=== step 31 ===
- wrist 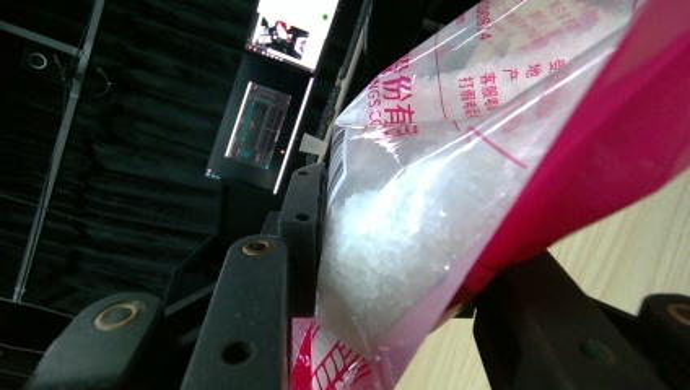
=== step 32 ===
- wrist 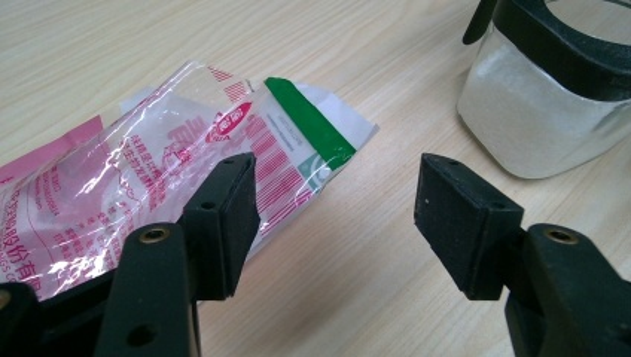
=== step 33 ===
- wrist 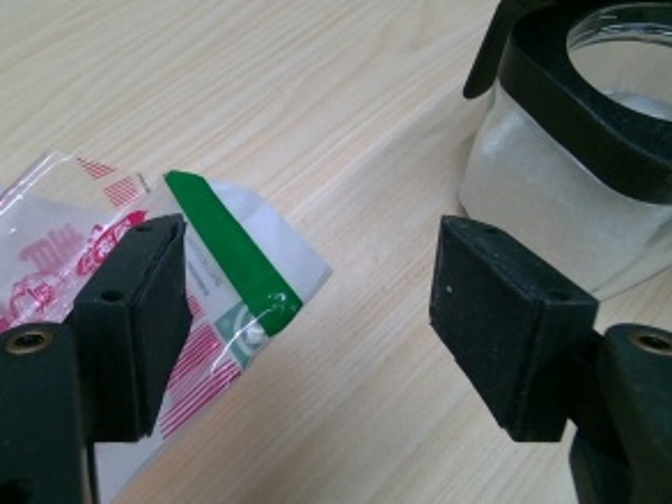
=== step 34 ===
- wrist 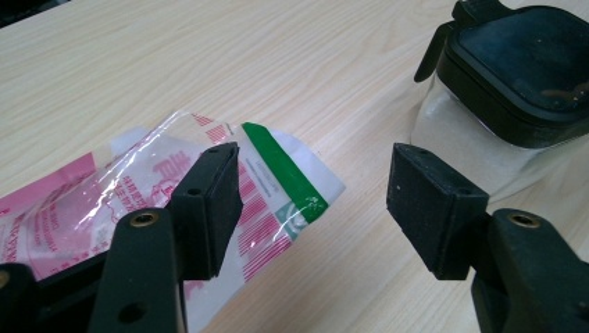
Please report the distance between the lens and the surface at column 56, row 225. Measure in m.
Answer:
0.16 m
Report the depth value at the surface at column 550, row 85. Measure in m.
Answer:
0.14 m
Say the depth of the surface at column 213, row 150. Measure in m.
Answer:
0.10 m
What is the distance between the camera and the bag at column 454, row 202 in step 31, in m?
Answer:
0.07 m
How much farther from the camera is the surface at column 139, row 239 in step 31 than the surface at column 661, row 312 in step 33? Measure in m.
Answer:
1.88 m
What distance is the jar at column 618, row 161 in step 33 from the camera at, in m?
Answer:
0.14 m
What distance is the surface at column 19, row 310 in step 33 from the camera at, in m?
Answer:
0.15 m
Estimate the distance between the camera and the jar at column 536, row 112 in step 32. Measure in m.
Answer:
0.15 m
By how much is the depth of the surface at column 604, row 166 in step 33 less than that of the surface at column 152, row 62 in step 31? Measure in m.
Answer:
1.81 m
